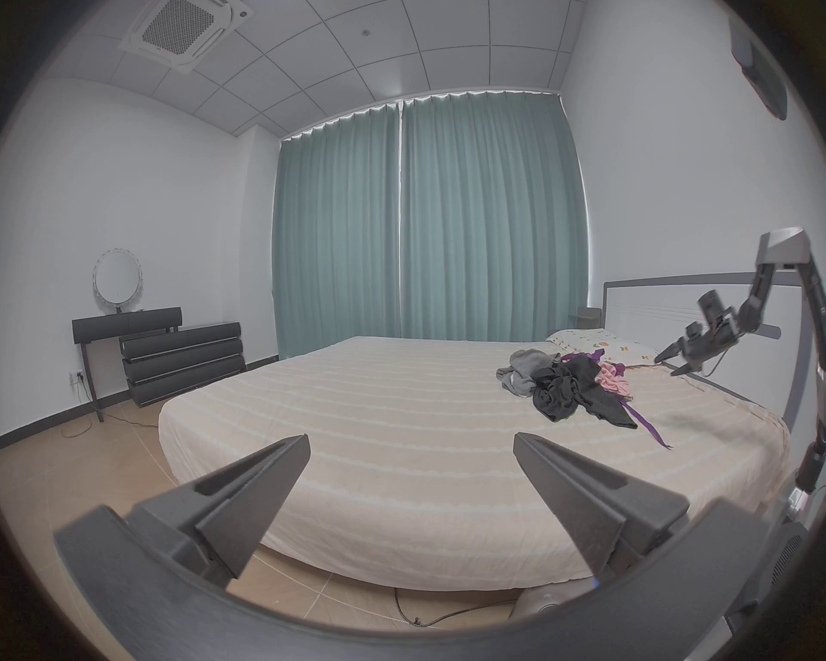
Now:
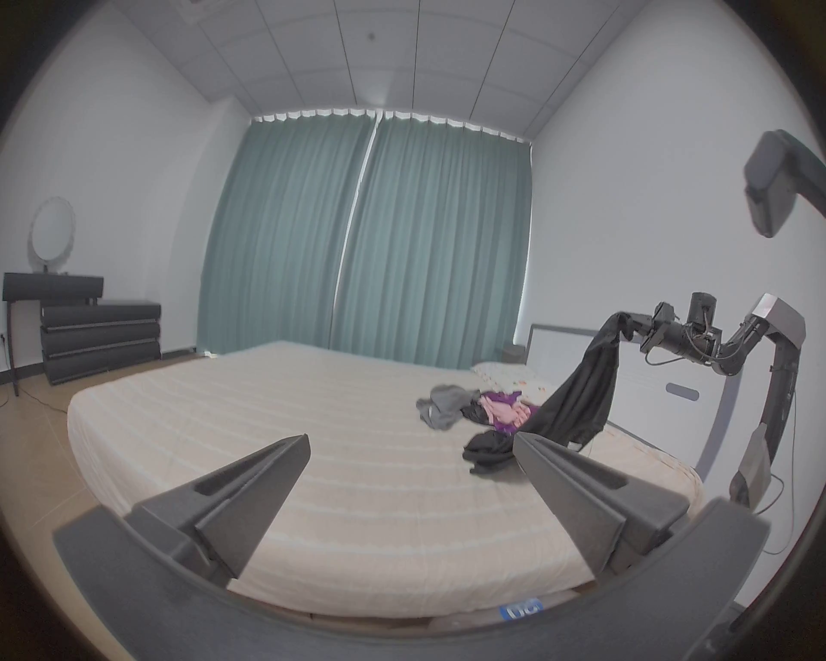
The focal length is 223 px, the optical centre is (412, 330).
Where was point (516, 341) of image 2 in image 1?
[591, 304]
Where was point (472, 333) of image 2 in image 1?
[542, 302]
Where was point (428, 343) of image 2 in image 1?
[499, 319]
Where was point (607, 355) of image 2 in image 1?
moved
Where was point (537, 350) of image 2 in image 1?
[614, 310]
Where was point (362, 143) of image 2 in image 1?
[392, 135]
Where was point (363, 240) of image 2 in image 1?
[417, 228]
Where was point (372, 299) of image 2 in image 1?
[436, 283]
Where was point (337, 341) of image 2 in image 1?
[409, 330]
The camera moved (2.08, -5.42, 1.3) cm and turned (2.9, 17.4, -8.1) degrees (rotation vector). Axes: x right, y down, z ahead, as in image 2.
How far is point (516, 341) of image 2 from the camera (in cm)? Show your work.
In image 1: (591, 304)
Lens distortion: too large to triangulate
Estimated depth ≈ 196.2 cm
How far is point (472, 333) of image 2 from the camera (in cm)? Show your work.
In image 1: (542, 302)
Lens distortion: too large to triangulate
Estimated depth ≈ 200.9 cm
